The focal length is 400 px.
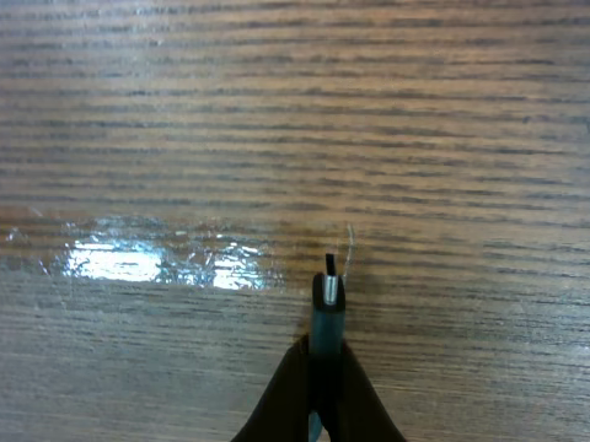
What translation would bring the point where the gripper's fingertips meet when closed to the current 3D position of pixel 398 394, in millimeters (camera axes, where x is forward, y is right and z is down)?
(1, 19, 8)

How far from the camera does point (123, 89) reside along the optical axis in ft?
0.246

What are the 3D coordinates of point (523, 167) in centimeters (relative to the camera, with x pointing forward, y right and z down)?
(6.8, 4.1, -1.0)

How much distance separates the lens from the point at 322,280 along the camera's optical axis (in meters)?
0.083

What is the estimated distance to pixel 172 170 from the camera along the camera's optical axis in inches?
3.16

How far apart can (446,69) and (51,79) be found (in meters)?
0.071

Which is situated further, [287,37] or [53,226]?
[53,226]

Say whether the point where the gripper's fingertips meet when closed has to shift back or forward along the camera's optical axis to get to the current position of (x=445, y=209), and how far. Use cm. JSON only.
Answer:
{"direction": "back", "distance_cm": 2.1}

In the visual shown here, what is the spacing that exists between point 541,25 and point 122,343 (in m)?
0.111

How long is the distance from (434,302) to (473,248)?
1.5cm

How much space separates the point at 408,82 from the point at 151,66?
0.045 m

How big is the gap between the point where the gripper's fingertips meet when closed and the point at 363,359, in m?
0.010

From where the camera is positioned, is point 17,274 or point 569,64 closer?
point 569,64

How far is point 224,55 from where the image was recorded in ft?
0.227

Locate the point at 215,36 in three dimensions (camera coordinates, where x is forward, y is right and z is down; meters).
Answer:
(0.068, -0.013, -0.031)

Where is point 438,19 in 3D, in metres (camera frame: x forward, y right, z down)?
(0.061, 0.023, -0.032)

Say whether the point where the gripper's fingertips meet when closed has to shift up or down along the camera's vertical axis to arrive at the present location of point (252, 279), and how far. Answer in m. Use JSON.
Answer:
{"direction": "up", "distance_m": 0.022}

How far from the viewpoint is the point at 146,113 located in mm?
76

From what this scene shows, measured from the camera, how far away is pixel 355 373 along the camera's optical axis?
75 millimetres

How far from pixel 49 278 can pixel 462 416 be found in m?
0.105

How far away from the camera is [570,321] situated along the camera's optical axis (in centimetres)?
8.0

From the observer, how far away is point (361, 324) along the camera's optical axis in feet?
0.291

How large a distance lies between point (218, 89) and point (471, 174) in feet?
0.158

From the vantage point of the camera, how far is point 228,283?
0.090 meters
